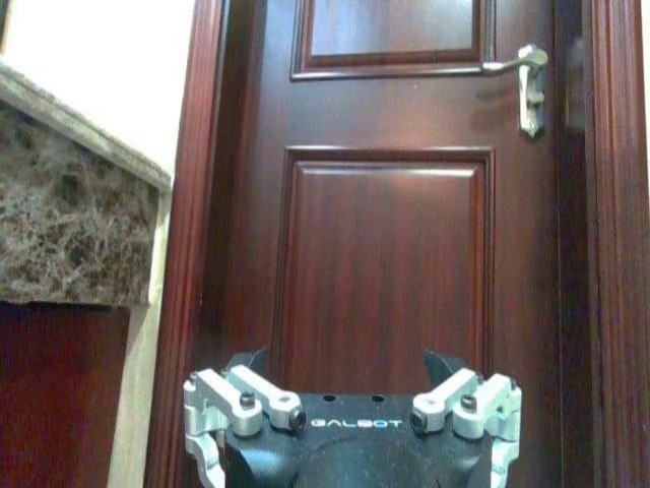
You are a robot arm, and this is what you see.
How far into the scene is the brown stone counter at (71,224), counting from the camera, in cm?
46.8 cm or so.

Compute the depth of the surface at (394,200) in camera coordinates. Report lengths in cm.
The surface at (394,200) sits about 68.7 cm away.

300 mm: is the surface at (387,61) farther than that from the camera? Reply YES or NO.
YES.

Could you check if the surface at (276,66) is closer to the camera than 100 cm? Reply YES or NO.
YES.

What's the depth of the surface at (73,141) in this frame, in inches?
About 18.3 in from the camera.

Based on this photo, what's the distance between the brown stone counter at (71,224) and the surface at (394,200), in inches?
Approximately 21.9 in.

